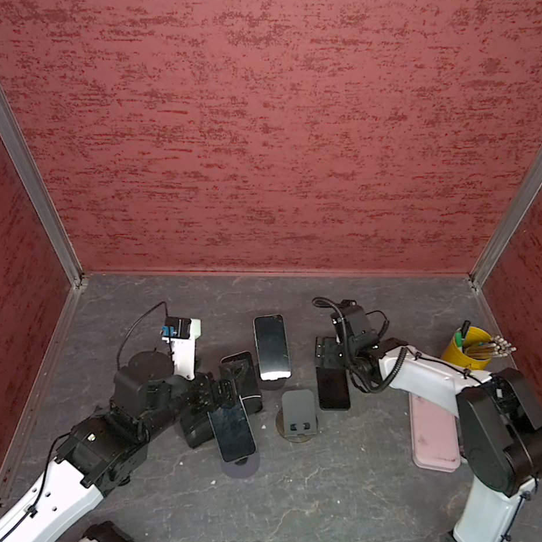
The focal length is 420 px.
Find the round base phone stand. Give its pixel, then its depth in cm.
(244, 467), 87.9 cm
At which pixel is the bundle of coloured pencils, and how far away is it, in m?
(498, 347), 0.864 m
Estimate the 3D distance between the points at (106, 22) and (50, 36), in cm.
11.6
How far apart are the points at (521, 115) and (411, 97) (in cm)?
25.5
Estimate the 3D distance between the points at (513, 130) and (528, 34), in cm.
19.6
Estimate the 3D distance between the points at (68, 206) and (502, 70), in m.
1.028
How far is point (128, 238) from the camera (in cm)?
116.8
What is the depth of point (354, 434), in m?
0.935
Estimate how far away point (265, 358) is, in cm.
95.2
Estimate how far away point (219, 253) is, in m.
1.205
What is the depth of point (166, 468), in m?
0.879
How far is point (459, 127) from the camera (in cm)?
92.3
